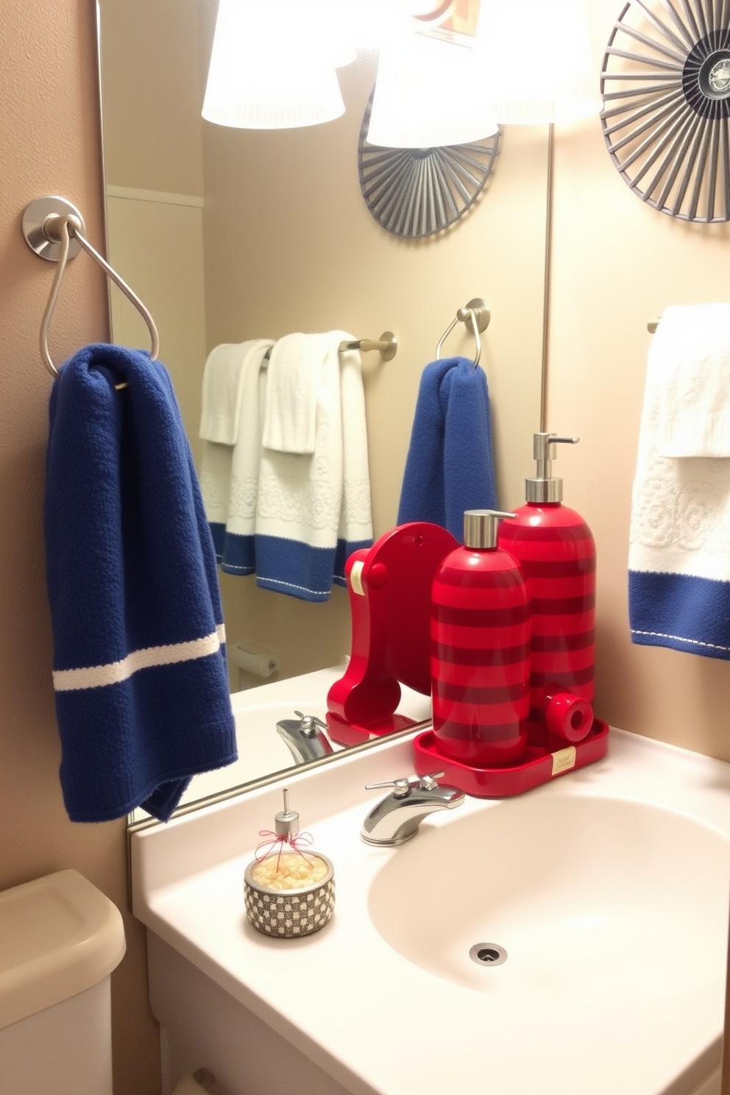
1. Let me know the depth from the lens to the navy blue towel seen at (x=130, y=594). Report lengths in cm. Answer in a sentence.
By my estimate, the navy blue towel seen at (x=130, y=594) is 97 cm from the camera.
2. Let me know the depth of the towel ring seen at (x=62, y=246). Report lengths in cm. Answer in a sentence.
By my estimate, the towel ring seen at (x=62, y=246) is 98 cm from the camera.
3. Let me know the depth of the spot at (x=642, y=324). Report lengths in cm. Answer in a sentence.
By my estimate, the spot at (x=642, y=324) is 130 cm from the camera.
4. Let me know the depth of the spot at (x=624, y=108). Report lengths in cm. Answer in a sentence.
By my estimate, the spot at (x=624, y=108) is 128 cm from the camera.
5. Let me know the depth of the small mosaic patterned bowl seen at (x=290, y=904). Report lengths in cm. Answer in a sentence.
By my estimate, the small mosaic patterned bowl seen at (x=290, y=904) is 100 cm from the camera.
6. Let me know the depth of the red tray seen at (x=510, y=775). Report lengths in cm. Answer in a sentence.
By my estimate, the red tray seen at (x=510, y=775) is 122 cm from the camera.
